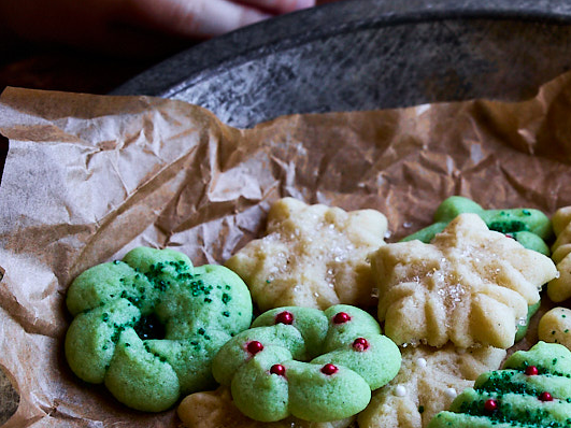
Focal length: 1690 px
> Along whichever side is longest, how long is the green wreath cookie near <308, 364>? Answer in a sentence.
At full length, the green wreath cookie near <308, 364> measures close to 44 millimeters.
> What's the distance from my viewpoint to the green wreath cookie near <308, 364>? Answer in a sentence.
The green wreath cookie near <308, 364> is at a depth of 398 millimeters.
